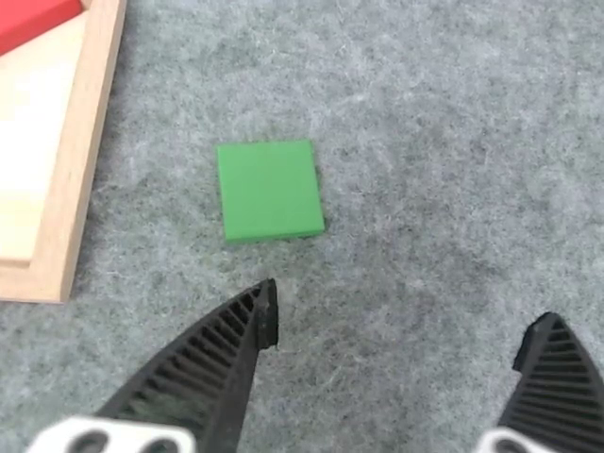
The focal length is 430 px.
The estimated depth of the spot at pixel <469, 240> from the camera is 17.4 cm.
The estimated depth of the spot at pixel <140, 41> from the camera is 17.2 cm.
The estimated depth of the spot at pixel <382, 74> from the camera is 18.7 cm.
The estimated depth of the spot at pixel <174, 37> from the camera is 17.5 cm.
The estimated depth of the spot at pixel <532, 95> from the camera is 19.7 cm.
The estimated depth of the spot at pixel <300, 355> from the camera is 15.1 cm.
